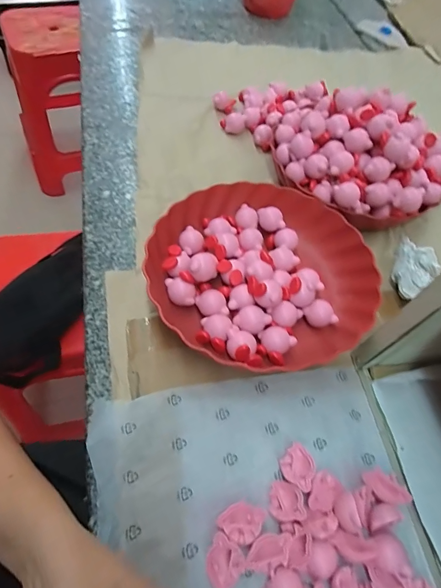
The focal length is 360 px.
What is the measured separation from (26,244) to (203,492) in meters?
0.64

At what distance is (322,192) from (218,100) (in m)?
0.28

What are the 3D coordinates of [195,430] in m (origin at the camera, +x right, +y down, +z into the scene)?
(-0.022, 0.121, 0.319)

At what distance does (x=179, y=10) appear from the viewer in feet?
2.69

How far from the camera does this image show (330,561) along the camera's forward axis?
27.7 centimetres

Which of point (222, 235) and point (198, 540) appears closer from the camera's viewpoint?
point (198, 540)

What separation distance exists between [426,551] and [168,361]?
0.26m

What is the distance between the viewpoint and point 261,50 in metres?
0.76

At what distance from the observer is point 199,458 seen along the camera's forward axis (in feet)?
1.01

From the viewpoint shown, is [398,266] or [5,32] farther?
[5,32]

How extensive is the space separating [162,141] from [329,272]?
1.033ft

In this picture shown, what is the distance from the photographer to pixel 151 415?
0.32m

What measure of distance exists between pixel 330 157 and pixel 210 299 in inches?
9.62

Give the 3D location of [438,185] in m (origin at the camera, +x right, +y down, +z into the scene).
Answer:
(0.274, -0.136, 0.455)

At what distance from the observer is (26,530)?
229 millimetres

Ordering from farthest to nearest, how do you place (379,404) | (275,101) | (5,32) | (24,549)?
(5,32)
(275,101)
(379,404)
(24,549)

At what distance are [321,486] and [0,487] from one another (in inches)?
9.59

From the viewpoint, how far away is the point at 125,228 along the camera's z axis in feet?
1.47

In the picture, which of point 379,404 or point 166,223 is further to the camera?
point 166,223

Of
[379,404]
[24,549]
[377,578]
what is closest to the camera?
[24,549]

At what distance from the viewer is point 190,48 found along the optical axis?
28.59 inches

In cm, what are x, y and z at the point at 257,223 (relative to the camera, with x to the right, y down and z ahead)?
(4.6, -8.7, 44.7)

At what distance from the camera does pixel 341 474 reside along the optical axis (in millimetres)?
315
